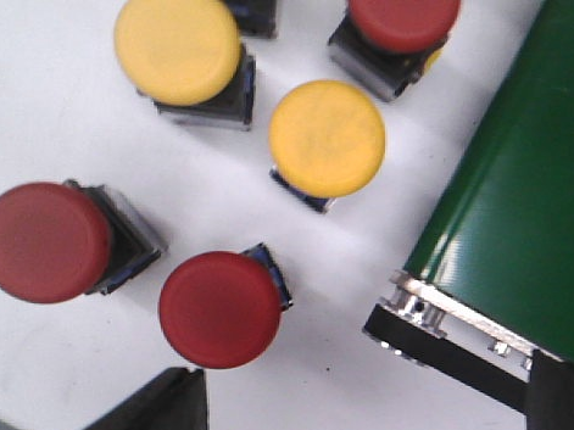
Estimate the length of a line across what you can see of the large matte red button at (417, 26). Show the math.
Real size: about 3.1 cm
Edge pixels: (357, 26), (451, 26)
Size in pixels = 451 - 357 = 94 px
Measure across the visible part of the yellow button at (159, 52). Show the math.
Real size: about 3.7 cm
Edge pixels: (116, 52), (239, 52)
Size in pixels = 239 - 116 = 123 px
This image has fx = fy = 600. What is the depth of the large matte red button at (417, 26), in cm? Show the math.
Depth = focal length * real size / size in pixels = 600 * 3.1 / 94 = 19.8 cm
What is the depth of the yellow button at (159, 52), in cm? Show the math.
Depth = focal length * real size / size in pixels = 600 * 3.7 / 123 = 18.0 cm
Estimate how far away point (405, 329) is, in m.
0.200
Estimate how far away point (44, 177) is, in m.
0.253
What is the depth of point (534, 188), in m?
0.205
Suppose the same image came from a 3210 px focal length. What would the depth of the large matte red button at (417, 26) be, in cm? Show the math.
Depth = focal length * real size / size in pixels = 3210 * 3.1 / 94 = 105.9 cm
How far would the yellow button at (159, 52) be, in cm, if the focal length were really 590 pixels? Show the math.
Depth = focal length * real size / size in pixels = 590 * 3.7 / 123 = 17.7 cm
